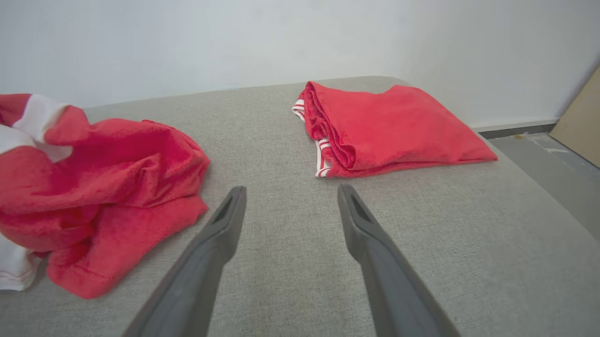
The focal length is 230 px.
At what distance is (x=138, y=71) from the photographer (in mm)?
536

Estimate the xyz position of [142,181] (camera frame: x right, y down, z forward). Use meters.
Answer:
(-0.123, -0.002, 0.174)

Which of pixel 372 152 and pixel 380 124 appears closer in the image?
pixel 372 152

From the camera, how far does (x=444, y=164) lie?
25.5 centimetres

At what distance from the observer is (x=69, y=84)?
52.5 centimetres

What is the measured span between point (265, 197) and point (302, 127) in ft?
0.42

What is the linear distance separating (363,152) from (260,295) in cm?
15.5

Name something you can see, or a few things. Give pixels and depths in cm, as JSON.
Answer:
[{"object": "crumpled garment", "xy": [102, 187], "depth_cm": 15.4}]

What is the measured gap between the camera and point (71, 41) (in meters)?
0.47

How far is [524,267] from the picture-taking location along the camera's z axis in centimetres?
18.0

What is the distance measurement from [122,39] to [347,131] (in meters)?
0.57

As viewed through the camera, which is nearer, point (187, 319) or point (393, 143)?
point (187, 319)

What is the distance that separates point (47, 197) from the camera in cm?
13.8

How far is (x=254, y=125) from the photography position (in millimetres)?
318

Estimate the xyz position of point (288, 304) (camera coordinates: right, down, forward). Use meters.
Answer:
(-0.009, 0.089, 0.166)

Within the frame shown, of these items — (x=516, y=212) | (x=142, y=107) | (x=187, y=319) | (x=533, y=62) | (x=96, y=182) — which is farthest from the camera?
(x=533, y=62)

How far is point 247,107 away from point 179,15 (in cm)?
32.3

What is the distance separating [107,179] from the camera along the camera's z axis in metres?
0.16
